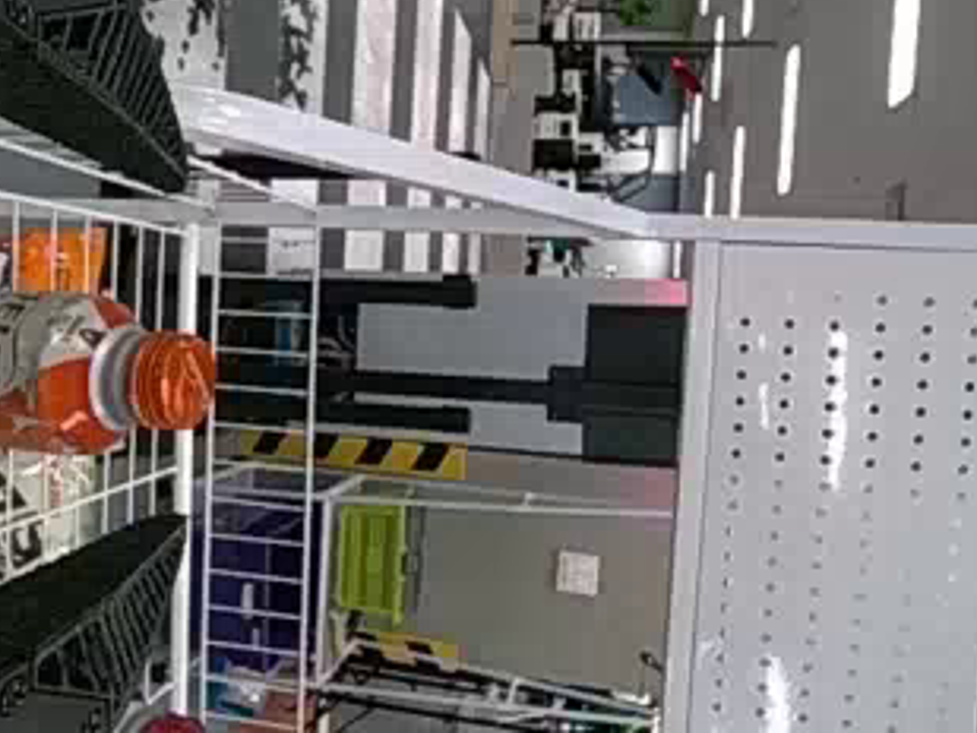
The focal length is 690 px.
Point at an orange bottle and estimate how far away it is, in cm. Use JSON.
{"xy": [20, 371], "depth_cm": 25.2}
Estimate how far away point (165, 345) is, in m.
0.27
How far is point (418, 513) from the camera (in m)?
1.98
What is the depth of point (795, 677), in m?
0.42
